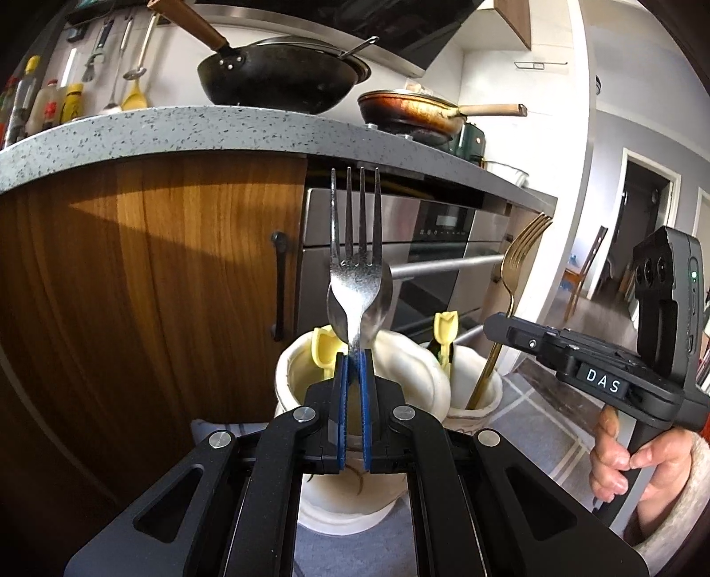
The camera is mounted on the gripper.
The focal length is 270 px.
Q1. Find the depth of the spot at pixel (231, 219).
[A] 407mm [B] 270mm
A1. B

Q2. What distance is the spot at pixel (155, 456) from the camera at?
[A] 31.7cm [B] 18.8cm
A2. A

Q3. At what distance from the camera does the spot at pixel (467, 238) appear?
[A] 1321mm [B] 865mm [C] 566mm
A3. C

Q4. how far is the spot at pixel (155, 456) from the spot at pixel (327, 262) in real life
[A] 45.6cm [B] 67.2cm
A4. A

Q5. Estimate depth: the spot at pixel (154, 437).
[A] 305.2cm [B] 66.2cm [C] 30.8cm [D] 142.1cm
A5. C

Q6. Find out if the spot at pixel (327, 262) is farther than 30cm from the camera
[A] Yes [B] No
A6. A

